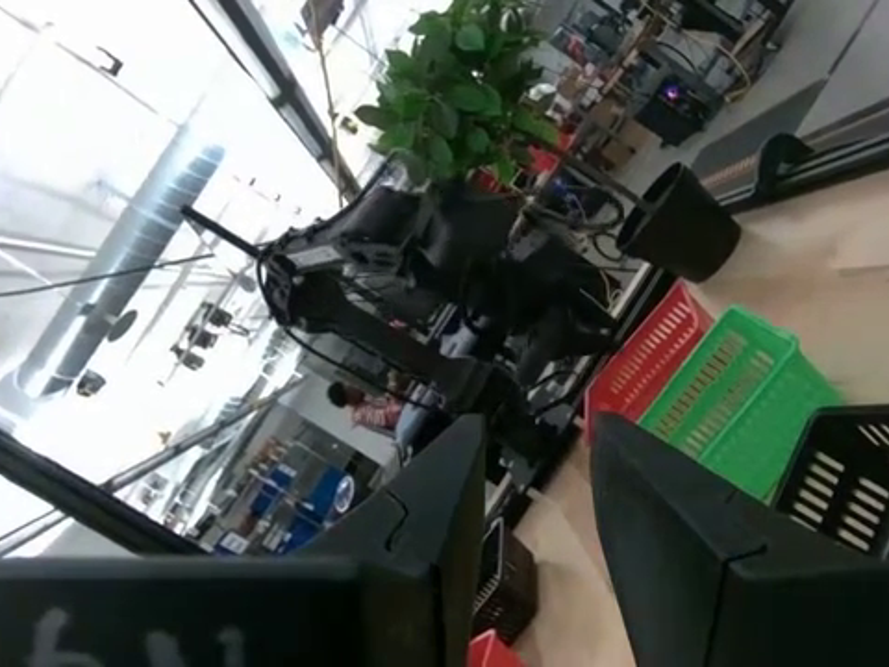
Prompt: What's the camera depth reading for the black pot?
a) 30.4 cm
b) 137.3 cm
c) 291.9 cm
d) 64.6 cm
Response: d)

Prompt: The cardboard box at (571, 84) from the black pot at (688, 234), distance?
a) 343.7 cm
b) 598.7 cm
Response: a)

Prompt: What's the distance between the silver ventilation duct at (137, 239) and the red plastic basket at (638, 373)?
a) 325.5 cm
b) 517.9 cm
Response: a)

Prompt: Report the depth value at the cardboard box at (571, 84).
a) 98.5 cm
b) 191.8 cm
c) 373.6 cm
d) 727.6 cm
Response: c)

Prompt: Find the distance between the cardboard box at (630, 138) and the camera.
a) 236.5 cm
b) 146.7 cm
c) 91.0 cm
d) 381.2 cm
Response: d)

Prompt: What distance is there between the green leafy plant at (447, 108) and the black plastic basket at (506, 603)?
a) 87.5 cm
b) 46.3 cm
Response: b)

